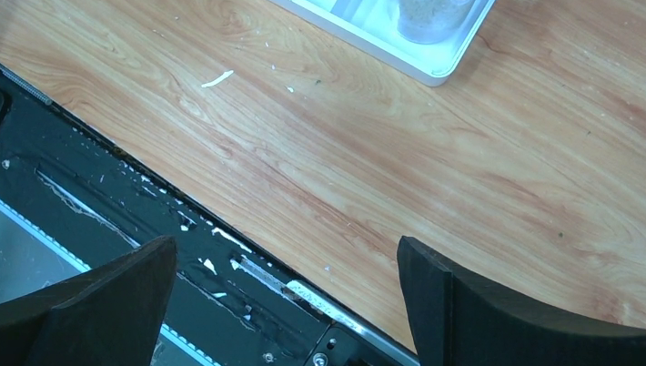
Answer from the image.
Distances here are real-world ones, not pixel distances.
Operator: What distance separates the spot at pixel [34, 138] from the spot at pixel [191, 96]? A rough figure will do. Write numbers in words.
Robot: one hundred ninety-two millimetres
Operator: Work out how far the spot at pixel [191, 96] is from the camera's viewpoint. A rough figure will do. Write numbers in words.
Robot: three hundred sixty-seven millimetres
Operator: How do the spot at pixel [595, 226] and the spot at pixel [155, 172] compare, which is closer to the camera?
Robot: the spot at pixel [595, 226]
Operator: Say the depth of the spot at pixel [282, 205]. A rough figure will do. Write numbers in words.
Robot: three hundred fifty-seven millimetres
Operator: Distance, the spot at pixel [155, 172] to the spot at pixel [282, 205]? A rough figure will do. Write numbers in words.
Robot: one hundred forty millimetres
Operator: The spot at pixel [51, 6] is how far from the camera? A rough figure will do. Write numbers in words.
Robot: three hundred ninety millimetres
